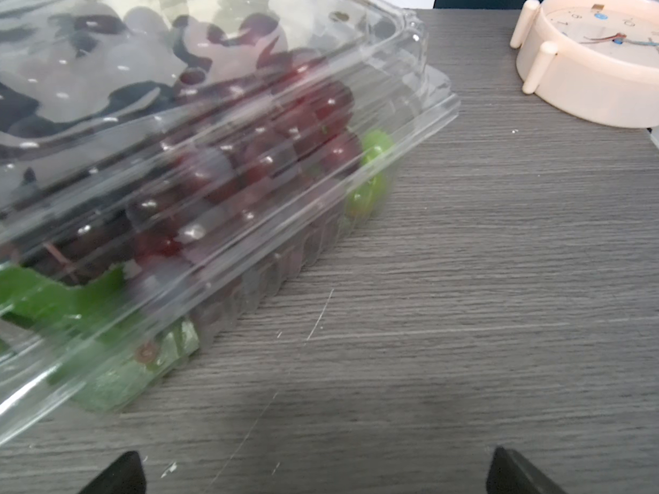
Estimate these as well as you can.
Given point column 44, row 257 and point column 539, row 463, the farther one from the lens is point column 539, row 463.
When point column 442, row 233 and point column 490, row 110 are compared by distance to the camera, the closer is point column 442, row 233.
Checking point column 429, row 487 against point column 512, row 63, the farther from the camera turns out to be point column 512, row 63.
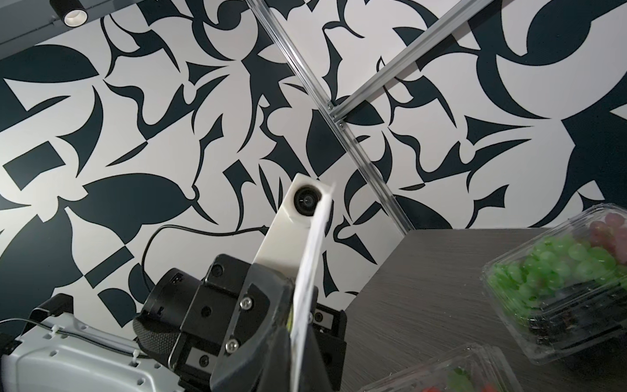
Given point column 567, row 149 and point column 118, row 94, the farther one from the lens is point column 118, row 94.
When point column 449, row 30 and point column 302, row 106 are compared by distance to the camera, the closer is point column 449, row 30.
Checking point column 525, row 39 against point column 243, row 216, the farther from the camera turns out to be point column 243, row 216.
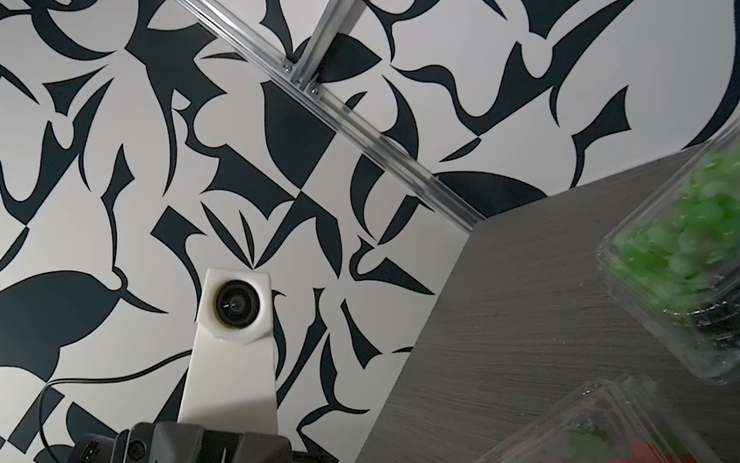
Given point column 33, row 135 and point column 331, row 145, the farther one from the lens is point column 331, row 145.
When point column 368, row 259 and point column 613, row 155 are compared by distance to the camera, the closer is point column 613, row 155.
Checking point column 72, row 308 against point column 634, row 218, the farther from the camera turns out to be point column 72, row 308.
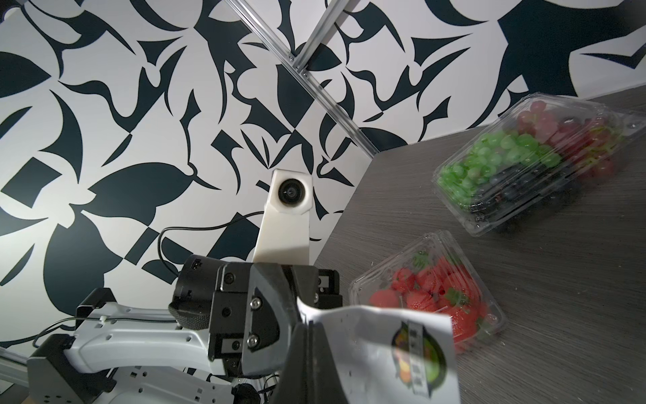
Given point column 273, row 41 and point column 87, row 185, the farther one from the lens is point column 273, row 41.
When point column 446, row 295 and point column 159, row 186 are compared by distance to the camera, the closer is point column 446, row 295.
Checking point column 129, row 165 against point column 547, row 75, the farther from the camera turns out to be point column 129, row 165.
